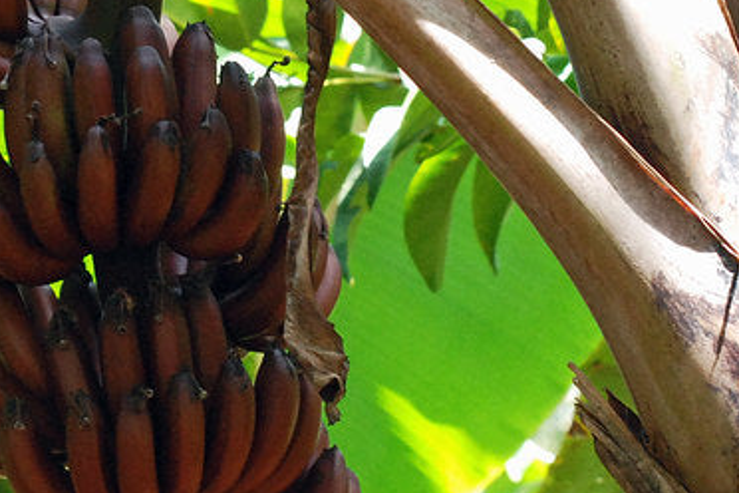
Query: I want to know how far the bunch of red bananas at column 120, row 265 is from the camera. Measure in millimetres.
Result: 2221
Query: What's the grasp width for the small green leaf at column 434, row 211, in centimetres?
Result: 5.6
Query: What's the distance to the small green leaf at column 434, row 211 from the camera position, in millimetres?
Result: 2970
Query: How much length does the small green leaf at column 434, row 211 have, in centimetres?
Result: 16.1
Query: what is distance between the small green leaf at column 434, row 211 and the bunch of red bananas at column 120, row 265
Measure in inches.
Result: 32.9
